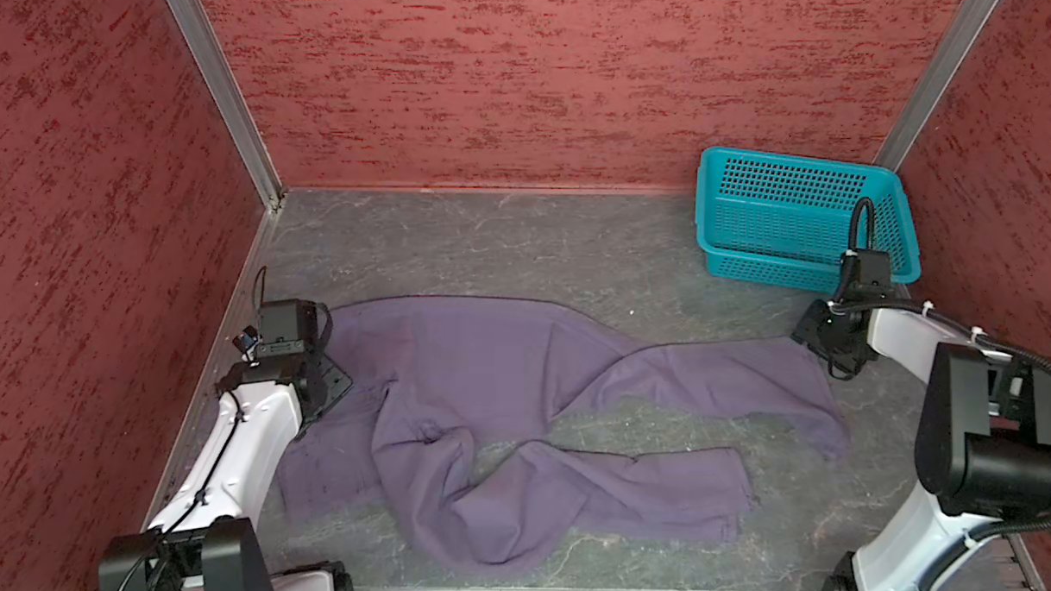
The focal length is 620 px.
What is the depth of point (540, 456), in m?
0.88
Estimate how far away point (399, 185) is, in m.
1.26
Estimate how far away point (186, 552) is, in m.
0.44
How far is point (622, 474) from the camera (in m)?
0.86
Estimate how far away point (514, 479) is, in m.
0.84
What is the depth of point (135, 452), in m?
0.86
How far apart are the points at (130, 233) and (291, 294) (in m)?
0.28
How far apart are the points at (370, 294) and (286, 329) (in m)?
0.39
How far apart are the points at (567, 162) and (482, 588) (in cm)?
74.4
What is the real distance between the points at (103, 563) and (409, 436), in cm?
48.8
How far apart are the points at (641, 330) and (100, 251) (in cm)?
77.4
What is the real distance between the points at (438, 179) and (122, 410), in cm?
65.4
